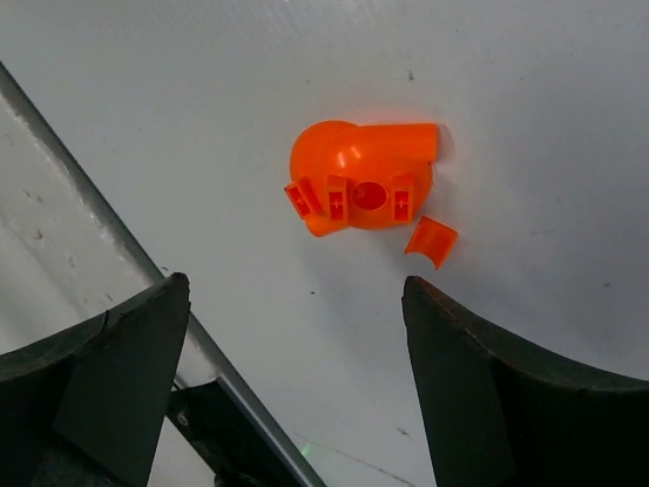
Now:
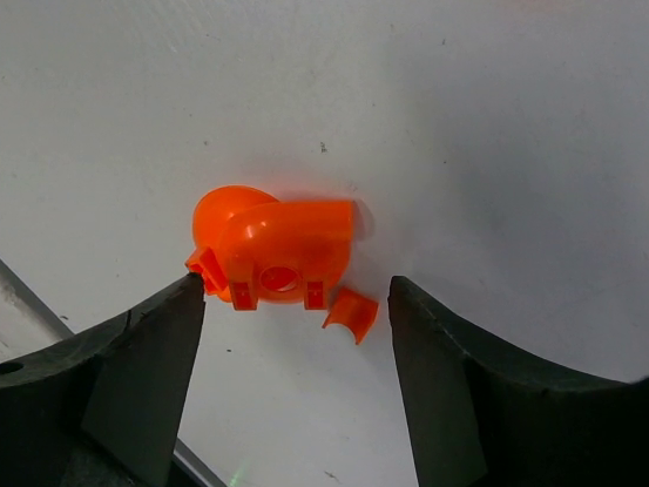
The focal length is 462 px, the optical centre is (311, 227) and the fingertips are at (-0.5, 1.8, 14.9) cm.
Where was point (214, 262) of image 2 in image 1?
[309, 187]
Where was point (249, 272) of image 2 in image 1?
[343, 187]
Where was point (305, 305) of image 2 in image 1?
[392, 219]
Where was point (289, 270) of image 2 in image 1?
[378, 186]
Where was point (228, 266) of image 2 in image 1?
[322, 187]
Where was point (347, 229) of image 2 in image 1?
[431, 149]
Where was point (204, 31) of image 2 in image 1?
out of view
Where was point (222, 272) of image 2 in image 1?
[315, 196]
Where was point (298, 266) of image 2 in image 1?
[386, 181]
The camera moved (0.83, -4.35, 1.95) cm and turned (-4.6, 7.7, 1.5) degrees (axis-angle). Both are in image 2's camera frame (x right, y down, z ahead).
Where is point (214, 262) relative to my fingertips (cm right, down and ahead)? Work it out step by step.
In image 1: (309, 187)
Lens distortion: small
With the camera's turn undone = (309, 187) rotated by (4.6, -7.7, -1.5) degrees = (245, 150)
Shift in y = 150 - 262 = -112 px
Pixels from centre = 150 - 227 = -77 px
Depth = (focal length · move down - pixels from centre · move ahead) / shift = (462 · (-4.35) - (-77) · 1.95) / (-112) = (-2009.7 - (-150.15)) / (-112) = -1859.55 / (-112) = 16.6 cm
Right of the camera = (x - centre x) · depth / focal length = (214 - 311) · 16.6 / 462 = -3.5 cm
Down from the camera = (y - centre y) · depth / focal length = (262 - 227) · 16.6 / 462 = 1.3 cm
Offset = (right, down, depth) - fingertips = (-3.5, 1.3, 16.6) - (-0.5, 1.8, 14.9) = (-3.0, -0.5, 1.7) cm
Between the fingers? no
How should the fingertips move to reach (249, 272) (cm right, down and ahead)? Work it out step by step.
In image 1: (343, 187)
Lens distortion: small
With the camera's turn undone = (343, 187) rotated by (4.6, -7.7, -1.5) degrees = (279, 149)
Shift in y = 149 - 272 = -123 px
Pixels from centre = 149 - 227 = -78 px
Depth = (focal length · move down - pixels from centre · move ahead) / shift = (462 · (-4.35) - (-78) · 1.95) / (-123) = (-2009.7 - (-152.1)) / (-123) = -1857.6 / (-123) = 15.1 cm
Right of the camera = (x - centre x) · depth / focal length = (249 - 311) · 15.1 / 462 = -2.0 cm
Down from the camera = (y - centre y) · depth / focal length = (272 - 227) · 15.1 / 462 = 1.5 cm
Offset = (right, down, depth) - fingertips = (-2.0, 1.5, 15.1) - (-0.5, 1.8, 14.9) = (-1.5, -0.3, 0.2) cm
Between the fingers? yes
